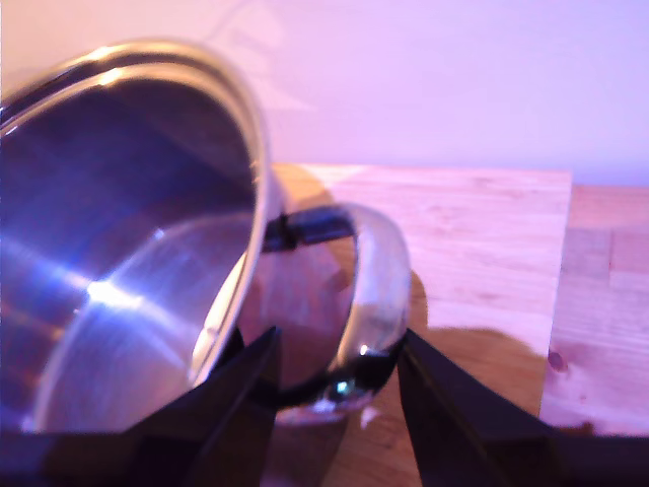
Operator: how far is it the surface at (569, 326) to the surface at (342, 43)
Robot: Straight line: 263 millimeters.
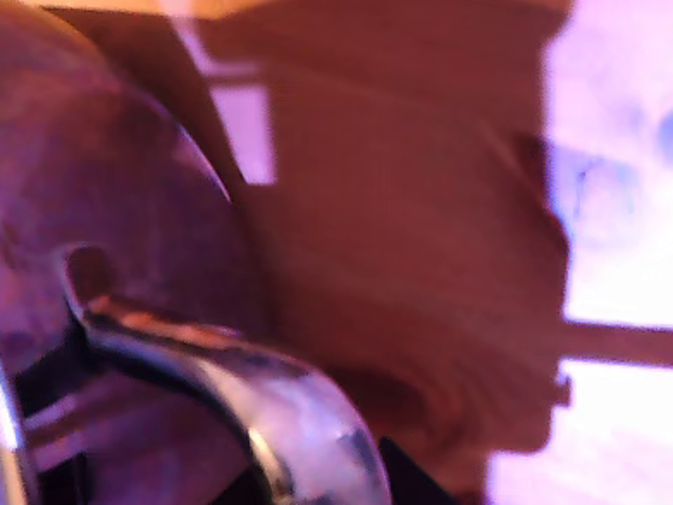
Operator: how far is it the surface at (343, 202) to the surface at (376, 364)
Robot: Straight line: 45 millimeters.
